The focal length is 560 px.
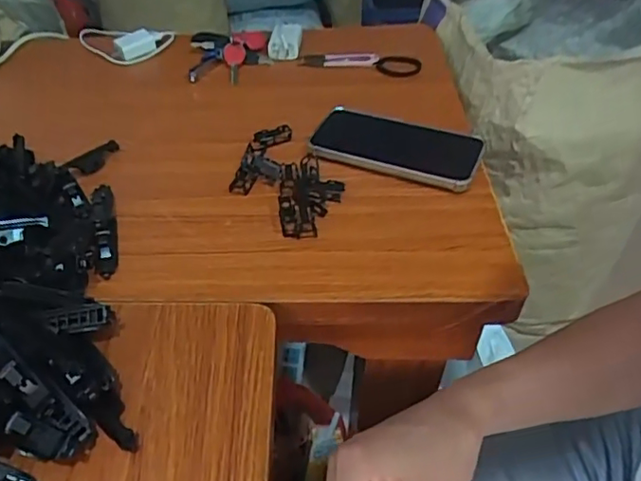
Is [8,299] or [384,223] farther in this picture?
[384,223]

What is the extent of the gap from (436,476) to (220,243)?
27.5 centimetres

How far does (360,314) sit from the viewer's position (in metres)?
0.46

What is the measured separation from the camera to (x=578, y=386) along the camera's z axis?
37.4 cm

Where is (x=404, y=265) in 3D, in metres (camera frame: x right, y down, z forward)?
(0.069, 0.021, 0.480)

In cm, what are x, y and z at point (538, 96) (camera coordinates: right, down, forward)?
(23.9, -16.0, 65.0)

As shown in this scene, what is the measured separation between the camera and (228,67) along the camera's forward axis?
71.0cm

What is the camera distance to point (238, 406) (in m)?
0.39

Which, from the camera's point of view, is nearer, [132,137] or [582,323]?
[582,323]

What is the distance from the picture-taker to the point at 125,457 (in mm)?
356

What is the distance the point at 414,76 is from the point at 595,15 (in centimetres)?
33.1

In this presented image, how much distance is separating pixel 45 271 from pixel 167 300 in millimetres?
98

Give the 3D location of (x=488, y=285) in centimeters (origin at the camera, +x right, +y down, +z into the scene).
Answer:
(13.3, 3.6, 46.6)

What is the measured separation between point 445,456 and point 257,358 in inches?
5.97

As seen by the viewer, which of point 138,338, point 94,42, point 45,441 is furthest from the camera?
point 94,42

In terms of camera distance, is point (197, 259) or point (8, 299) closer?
point (8, 299)

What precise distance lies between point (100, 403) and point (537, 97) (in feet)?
1.81

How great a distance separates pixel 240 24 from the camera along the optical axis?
6.745ft

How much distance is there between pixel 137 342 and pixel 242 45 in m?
0.46

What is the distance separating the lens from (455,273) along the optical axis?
473 millimetres

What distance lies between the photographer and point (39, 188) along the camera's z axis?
1.670 feet

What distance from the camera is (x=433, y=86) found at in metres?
0.70

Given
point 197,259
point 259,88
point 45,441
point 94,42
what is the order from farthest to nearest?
1. point 94,42
2. point 259,88
3. point 197,259
4. point 45,441
